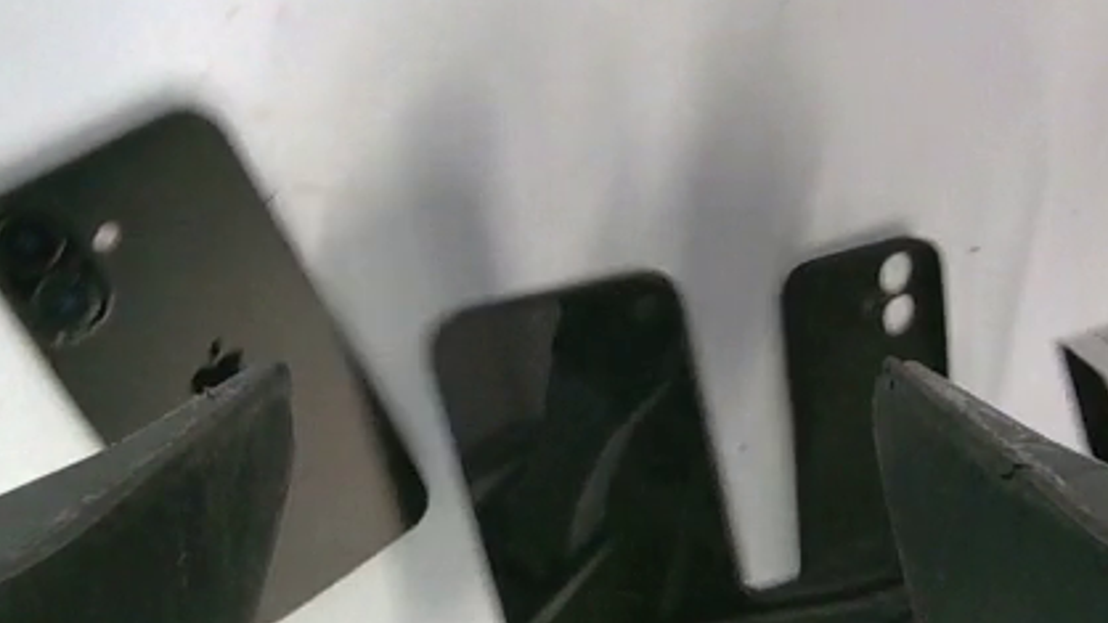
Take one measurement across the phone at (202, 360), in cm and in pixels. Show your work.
True size ≈ 6.7 cm
Edge pixels: (97, 431), (313, 287)
Size in the image = √((313 − 97)² + (431 − 287)²) = 260 px
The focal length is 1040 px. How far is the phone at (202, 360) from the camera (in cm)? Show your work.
Depth = focal length × true size / size in the image = 1040 × 6.7 / 260 = 26.8 cm
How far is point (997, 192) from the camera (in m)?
0.43
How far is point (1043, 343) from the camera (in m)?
0.46
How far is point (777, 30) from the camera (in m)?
0.37
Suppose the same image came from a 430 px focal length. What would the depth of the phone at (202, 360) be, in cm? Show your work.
Depth = focal length × true size / size in the image = 430 × 6.7 / 260 = 11.1 cm
